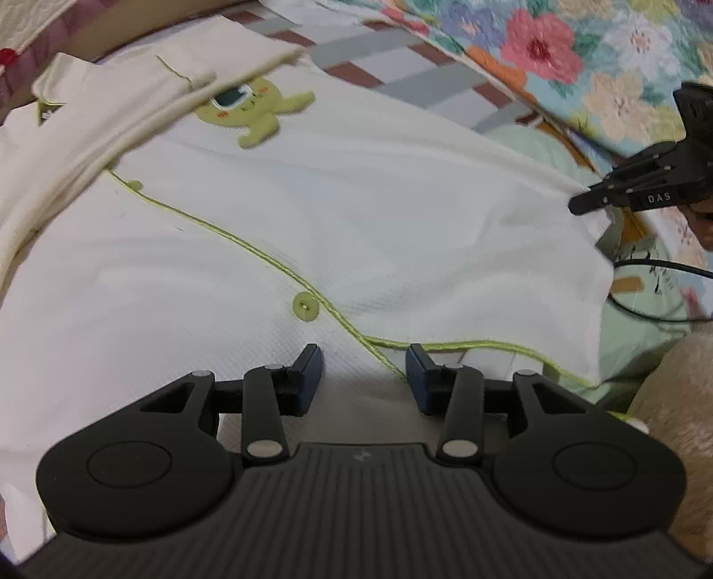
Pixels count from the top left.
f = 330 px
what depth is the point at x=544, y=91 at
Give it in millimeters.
442
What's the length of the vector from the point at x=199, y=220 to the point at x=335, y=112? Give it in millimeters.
193
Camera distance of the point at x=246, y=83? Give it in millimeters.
326
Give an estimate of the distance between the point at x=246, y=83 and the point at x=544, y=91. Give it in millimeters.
474
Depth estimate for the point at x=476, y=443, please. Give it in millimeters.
62
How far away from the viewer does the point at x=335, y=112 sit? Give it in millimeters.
325
